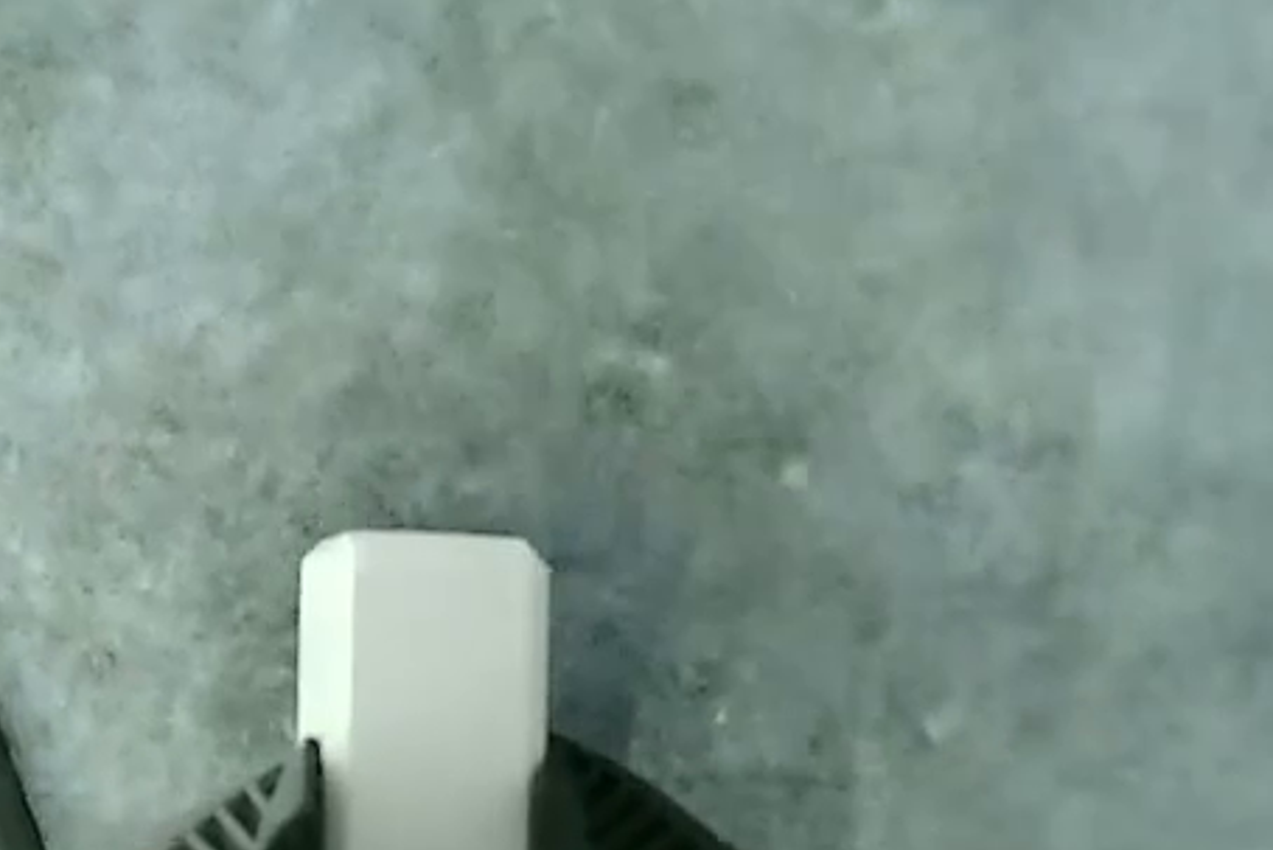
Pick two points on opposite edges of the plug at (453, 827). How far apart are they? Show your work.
True span: about 2.0 cm
Opposite edges: (326, 827), (534, 827)
Span in pixels = 534 - 326 = 208 px
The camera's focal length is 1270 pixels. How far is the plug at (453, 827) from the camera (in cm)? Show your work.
Depth = focal length * true span / span in pixels = 1270 * 2.0 / 208 = 12.2 cm
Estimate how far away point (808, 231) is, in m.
0.137
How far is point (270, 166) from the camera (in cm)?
13.9
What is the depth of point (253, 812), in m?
0.116
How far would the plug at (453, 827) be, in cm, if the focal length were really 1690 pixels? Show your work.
Depth = focal length * true span / span in pixels = 1690 * 2.0 / 208 = 16.2 cm
